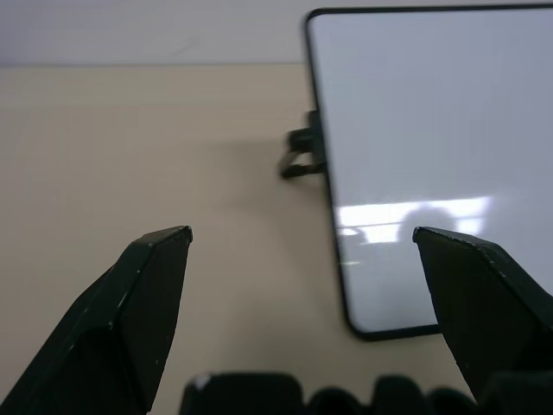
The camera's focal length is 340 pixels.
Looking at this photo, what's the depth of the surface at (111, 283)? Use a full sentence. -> The picture puts the surface at (111, 283) at a depth of 6.6 cm.
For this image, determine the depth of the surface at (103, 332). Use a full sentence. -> By my estimate, the surface at (103, 332) is 5.9 cm from the camera.
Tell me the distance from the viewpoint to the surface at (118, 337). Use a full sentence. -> By my estimate, the surface at (118, 337) is 6.0 cm from the camera.
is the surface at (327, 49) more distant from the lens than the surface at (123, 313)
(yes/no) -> yes
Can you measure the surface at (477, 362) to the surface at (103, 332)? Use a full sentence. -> The distance of the surface at (477, 362) from the surface at (103, 332) is about 7.7 cm.
